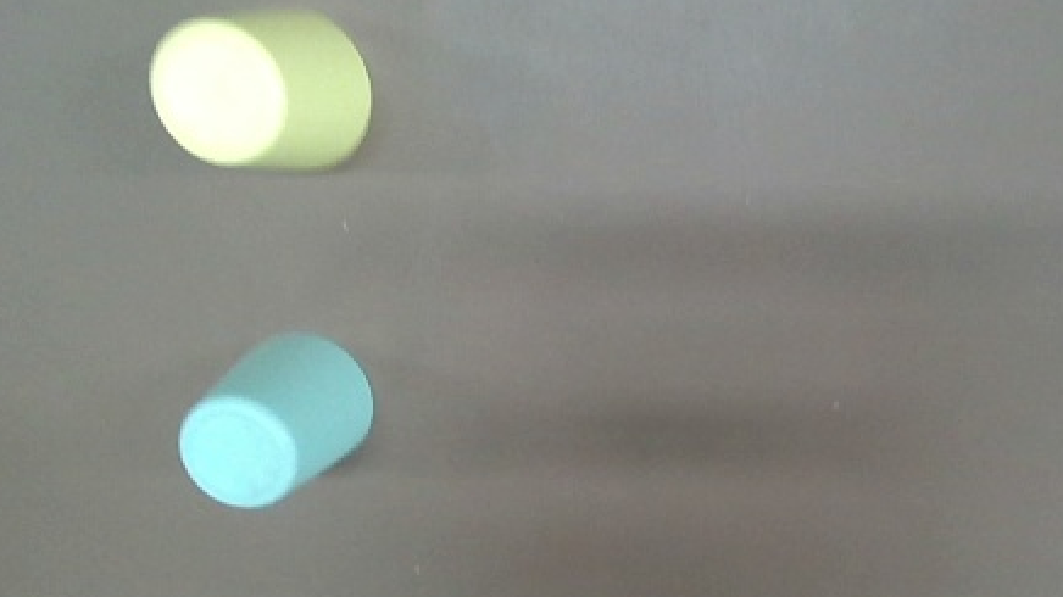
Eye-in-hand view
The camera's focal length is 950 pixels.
Question: How long is the yellow cup at pixel (252,88), in mm?
Answer: 99 mm

Question: how long the mint cup at pixel (291,410) is, in mm?
Answer: 102 mm

Question: check: width of the mint cup at pixel (291,410) < 30 mm? Reply YES or NO.
Answer: NO

Question: quick check: the yellow cup at pixel (252,88) or the mint cup at pixel (291,410) closer to cam?
Answer: the yellow cup

